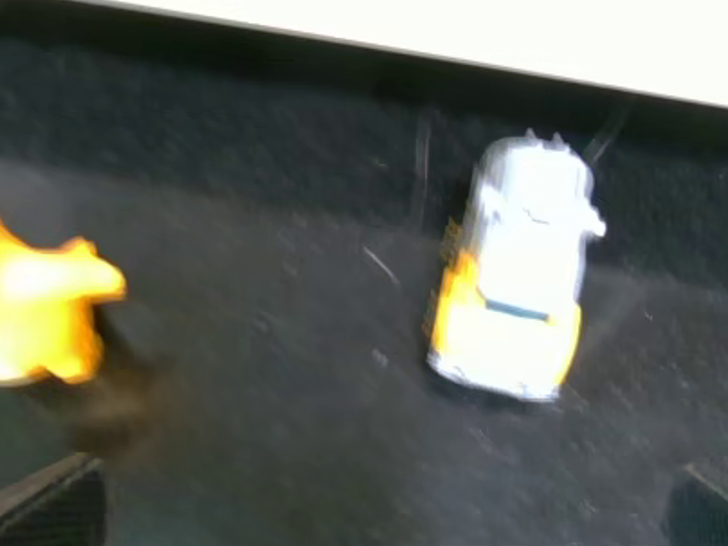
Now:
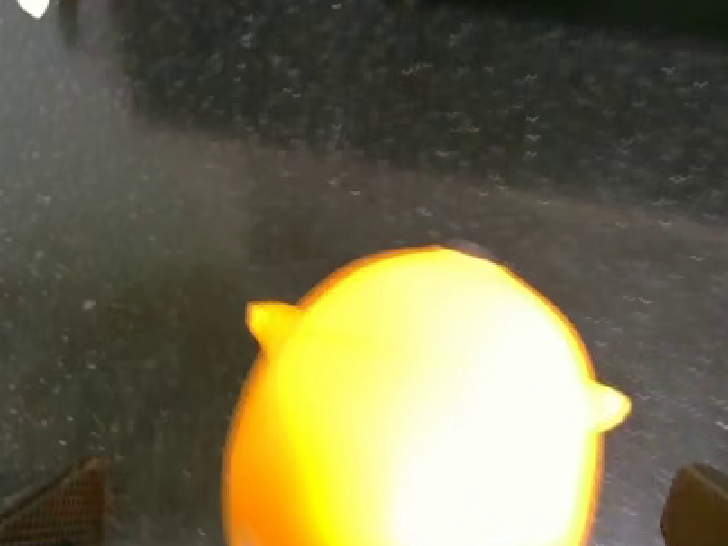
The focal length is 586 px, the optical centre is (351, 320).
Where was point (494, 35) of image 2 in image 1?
[160, 88]
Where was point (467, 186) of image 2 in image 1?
[118, 182]
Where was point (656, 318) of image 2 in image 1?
[226, 265]
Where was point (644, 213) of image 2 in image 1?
[232, 201]
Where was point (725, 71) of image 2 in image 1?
[306, 115]
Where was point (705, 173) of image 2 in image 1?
[278, 177]
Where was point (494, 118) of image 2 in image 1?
[147, 140]
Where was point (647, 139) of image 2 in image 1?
[246, 155]
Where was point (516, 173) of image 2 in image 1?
[153, 175]
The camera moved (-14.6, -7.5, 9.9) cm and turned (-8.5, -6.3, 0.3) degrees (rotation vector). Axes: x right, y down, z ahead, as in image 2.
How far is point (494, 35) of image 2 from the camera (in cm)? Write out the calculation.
In image 1: (160, 88)
Lens distortion: small
With the camera's turn undone = (160, 88) rotated by (8.5, 6.3, -0.3) degrees = (217, -10)
Shift in x = 217 - 494 = -277 px
Pixels from centre = 217 - 351 = -134 px
Depth = (focal length * move right - pixels from centre * move ahead) / shift = (586 * (-14.6) - (-134) * 9.9) / (-277) = (-8555.6 - (-1326.6)) / (-277) = -7229 / (-277) = 26.1 cm
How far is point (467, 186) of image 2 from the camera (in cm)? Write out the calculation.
In image 1: (118, 182)
Lens distortion: small
With the camera's turn undone = (118, 182) rotated by (8.5, 6.3, -0.3) degrees = (180, 94)
Shift in x = 180 - 467 = -287 px
Pixels from centre = 180 - 351 = -171 px
Depth = (focal length * move right - pixels from centre * move ahead) / shift = (586 * (-14.6) - (-171) * 9.9) / (-287) = (-8555.6 - (-1692.9)) / (-287) = -6862.7 / (-287) = 23.9 cm
